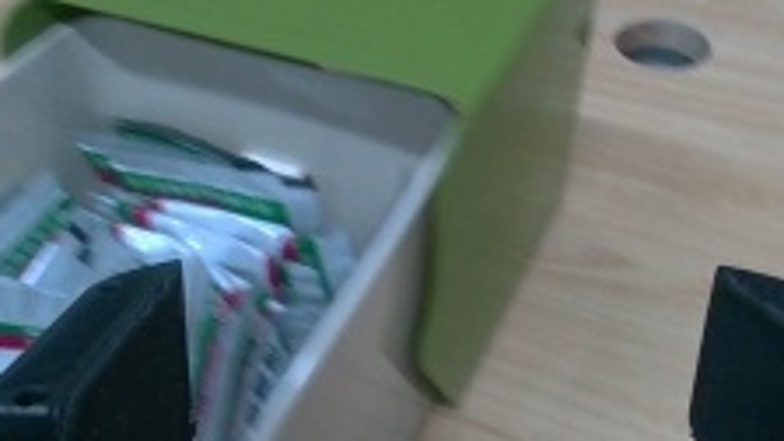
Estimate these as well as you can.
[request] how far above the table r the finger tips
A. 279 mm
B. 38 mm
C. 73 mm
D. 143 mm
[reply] D
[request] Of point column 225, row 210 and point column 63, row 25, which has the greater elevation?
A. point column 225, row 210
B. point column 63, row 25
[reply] B
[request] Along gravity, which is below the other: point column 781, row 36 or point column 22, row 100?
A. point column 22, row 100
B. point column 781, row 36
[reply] B
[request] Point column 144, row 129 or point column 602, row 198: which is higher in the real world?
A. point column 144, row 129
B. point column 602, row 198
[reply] A
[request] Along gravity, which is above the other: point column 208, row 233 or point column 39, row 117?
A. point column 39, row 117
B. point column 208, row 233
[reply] A
